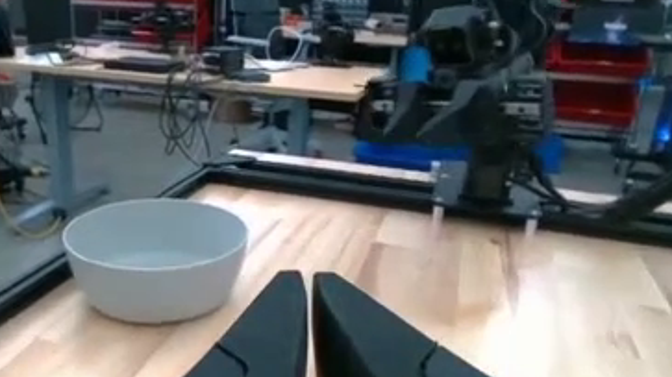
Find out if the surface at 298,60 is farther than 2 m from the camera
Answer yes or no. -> yes
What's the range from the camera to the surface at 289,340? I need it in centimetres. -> 7.7 cm
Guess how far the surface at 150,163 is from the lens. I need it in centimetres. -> 356.5 cm
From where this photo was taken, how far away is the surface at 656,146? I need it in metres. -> 4.229 m
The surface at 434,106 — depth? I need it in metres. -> 0.580 m
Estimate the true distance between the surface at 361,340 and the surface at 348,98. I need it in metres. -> 2.321 m
